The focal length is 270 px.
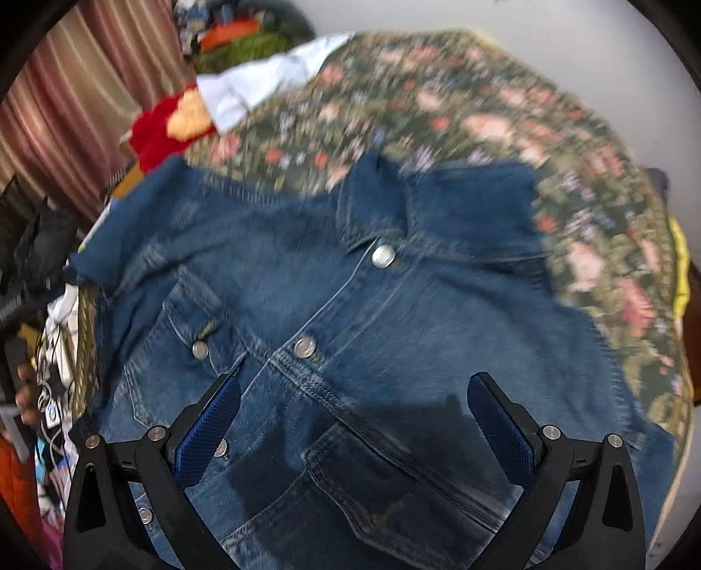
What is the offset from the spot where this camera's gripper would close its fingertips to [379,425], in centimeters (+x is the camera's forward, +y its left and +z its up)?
(1.8, -1.4, -4.0)

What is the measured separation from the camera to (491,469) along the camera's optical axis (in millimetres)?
114

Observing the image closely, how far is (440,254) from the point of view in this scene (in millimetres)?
205

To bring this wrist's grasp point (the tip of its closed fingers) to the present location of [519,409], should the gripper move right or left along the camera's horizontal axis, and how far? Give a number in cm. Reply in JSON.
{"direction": "right", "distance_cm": 5.8}

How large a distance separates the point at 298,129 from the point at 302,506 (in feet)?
1.30

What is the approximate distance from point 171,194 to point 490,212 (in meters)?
0.32

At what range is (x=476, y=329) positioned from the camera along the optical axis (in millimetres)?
170

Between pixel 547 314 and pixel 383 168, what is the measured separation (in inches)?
7.57

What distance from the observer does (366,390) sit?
0.16 metres

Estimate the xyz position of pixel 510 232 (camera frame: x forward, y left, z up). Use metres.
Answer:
(0.171, -0.116, 0.046)

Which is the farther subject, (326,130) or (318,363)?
(326,130)

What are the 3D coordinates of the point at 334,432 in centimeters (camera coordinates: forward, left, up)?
(14.9, 1.2, -8.3)

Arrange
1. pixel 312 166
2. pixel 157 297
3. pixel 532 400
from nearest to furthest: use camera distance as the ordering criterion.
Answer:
pixel 532 400 < pixel 157 297 < pixel 312 166

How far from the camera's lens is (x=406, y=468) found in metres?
0.13

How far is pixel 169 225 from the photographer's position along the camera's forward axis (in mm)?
237

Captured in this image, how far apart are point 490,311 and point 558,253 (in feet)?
0.29

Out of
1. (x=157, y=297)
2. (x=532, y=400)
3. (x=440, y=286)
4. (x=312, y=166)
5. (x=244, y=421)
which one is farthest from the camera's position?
(x=312, y=166)

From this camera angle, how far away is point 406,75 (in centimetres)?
36.3

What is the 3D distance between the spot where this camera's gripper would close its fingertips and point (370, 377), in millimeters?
42

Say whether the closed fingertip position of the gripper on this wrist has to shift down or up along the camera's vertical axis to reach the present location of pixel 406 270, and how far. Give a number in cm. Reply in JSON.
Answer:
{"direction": "up", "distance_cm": 5.6}

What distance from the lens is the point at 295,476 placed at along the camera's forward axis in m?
0.14

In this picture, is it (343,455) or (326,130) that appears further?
(326,130)

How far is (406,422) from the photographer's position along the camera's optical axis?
5.70 inches

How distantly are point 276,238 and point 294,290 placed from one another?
0.216 ft

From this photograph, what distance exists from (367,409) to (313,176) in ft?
0.86

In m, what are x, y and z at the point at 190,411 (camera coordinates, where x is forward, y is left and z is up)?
(0.076, 0.058, -0.041)

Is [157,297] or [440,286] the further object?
[157,297]
